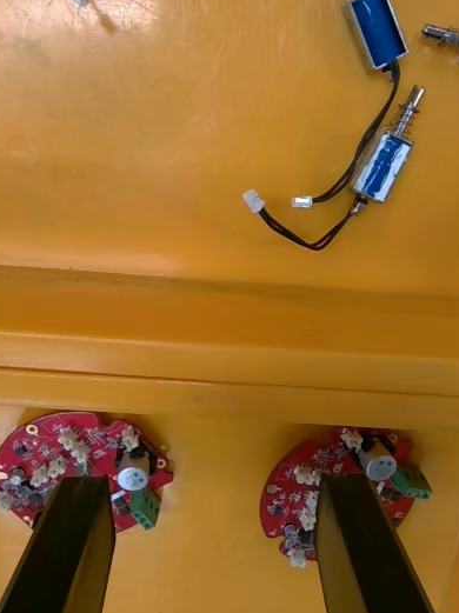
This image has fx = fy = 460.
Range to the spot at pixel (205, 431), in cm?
25.6cm.
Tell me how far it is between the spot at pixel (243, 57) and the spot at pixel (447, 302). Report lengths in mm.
151mm.
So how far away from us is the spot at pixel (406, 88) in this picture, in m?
0.199m.
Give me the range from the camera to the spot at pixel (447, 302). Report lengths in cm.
22.8cm.
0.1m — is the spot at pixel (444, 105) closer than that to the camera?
No.
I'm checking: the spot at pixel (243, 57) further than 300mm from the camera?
No.
